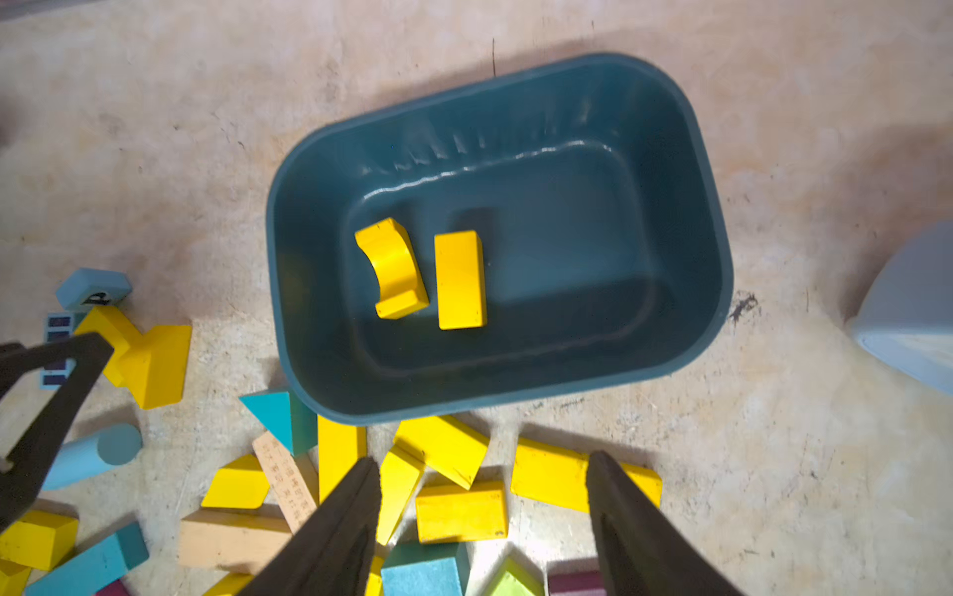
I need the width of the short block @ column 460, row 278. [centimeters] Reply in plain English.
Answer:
The short block @ column 460, row 278 is roughly 3.1 cm across.
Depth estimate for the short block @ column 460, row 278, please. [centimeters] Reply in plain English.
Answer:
The short block @ column 460, row 278 has a depth from the camera of 21.6 cm.
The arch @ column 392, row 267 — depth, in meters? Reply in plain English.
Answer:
Along the camera's viewing axis, the arch @ column 392, row 267 is 0.233 m out.
